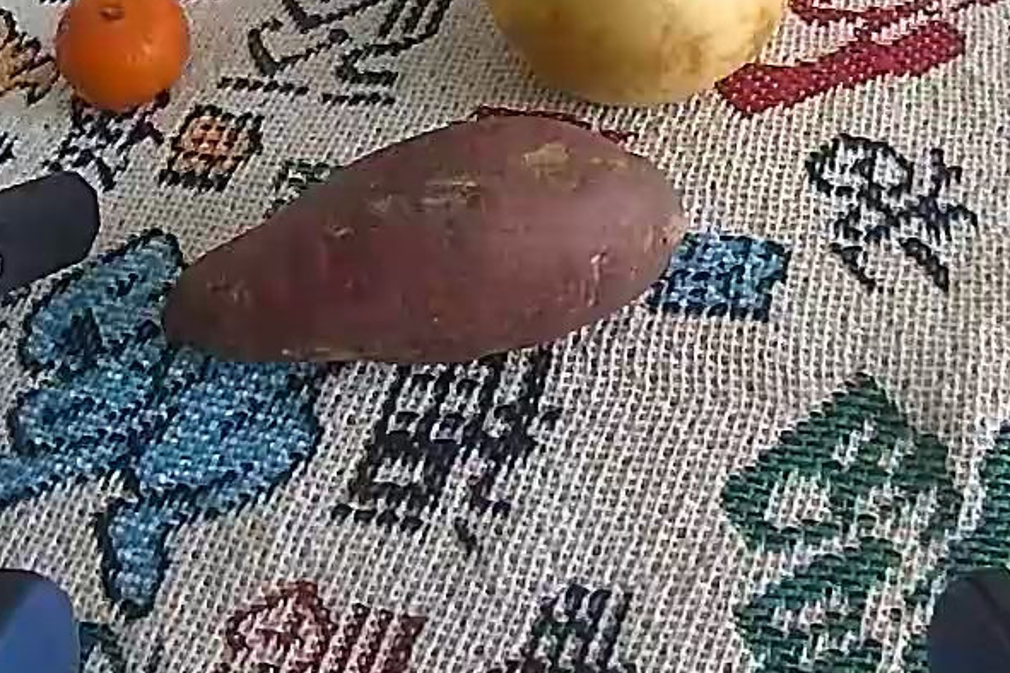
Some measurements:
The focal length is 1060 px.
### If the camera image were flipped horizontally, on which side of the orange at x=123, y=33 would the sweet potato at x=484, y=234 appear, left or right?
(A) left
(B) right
A

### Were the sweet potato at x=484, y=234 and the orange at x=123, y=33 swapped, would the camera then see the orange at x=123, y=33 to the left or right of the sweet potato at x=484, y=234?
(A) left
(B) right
B

